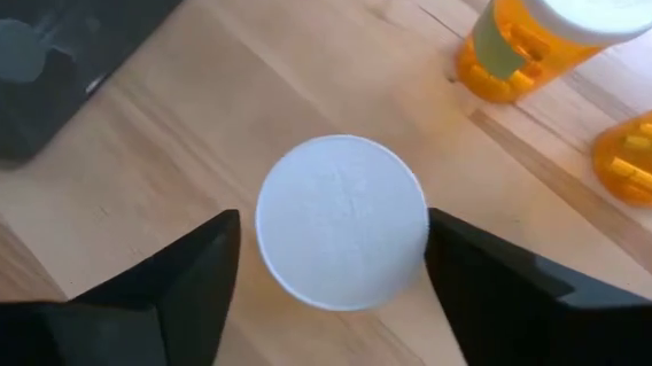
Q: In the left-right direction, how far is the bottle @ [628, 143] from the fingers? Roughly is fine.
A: 12 centimeters to the right
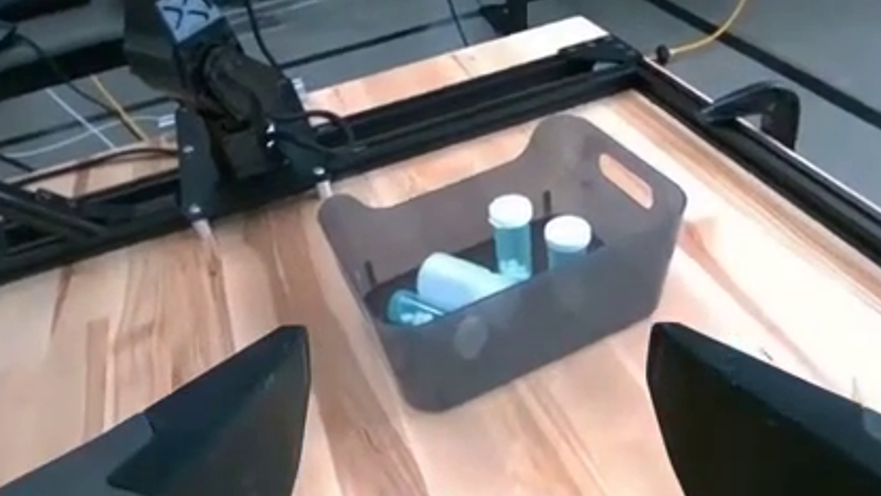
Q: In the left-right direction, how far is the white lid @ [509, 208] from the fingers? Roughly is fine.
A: 4 centimeters to the right
